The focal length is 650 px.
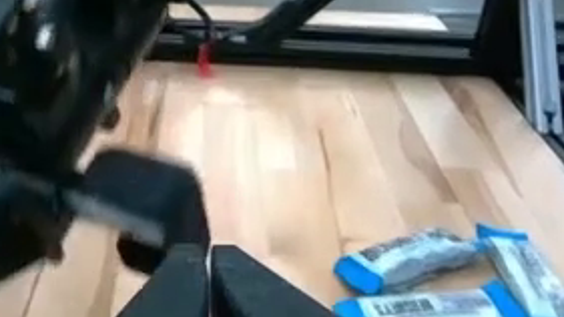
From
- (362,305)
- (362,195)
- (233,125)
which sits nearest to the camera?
(362,305)

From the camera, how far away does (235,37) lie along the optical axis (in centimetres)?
63.4

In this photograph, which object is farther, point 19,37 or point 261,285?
point 19,37

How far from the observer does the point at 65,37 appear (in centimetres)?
23.7

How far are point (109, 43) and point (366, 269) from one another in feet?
0.64

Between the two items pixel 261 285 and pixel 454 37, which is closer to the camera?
pixel 261 285

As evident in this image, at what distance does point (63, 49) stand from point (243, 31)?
1.346 ft

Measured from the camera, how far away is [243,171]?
0.47 metres

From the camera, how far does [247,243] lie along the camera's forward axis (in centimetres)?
40.4

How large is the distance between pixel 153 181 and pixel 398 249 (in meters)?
0.20

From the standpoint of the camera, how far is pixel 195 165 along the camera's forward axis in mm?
475

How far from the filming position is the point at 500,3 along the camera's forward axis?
636 mm

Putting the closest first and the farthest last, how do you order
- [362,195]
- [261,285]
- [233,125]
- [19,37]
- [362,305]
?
[261,285]
[19,37]
[362,305]
[362,195]
[233,125]

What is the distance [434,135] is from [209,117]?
180mm

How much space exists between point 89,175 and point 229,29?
446 millimetres

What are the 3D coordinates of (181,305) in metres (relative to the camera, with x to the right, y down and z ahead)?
(-0.012, 0.018, 0.079)

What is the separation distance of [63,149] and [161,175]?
0.05 meters

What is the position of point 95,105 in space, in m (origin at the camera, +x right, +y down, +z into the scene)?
(-0.079, -0.023, 0.267)

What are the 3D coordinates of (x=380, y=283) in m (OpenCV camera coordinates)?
(0.051, 0.068, 0.370)

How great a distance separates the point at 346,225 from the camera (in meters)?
0.43

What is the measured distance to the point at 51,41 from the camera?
0.23 metres

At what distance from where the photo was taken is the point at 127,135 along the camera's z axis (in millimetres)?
499

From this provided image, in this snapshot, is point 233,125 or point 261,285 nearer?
point 261,285
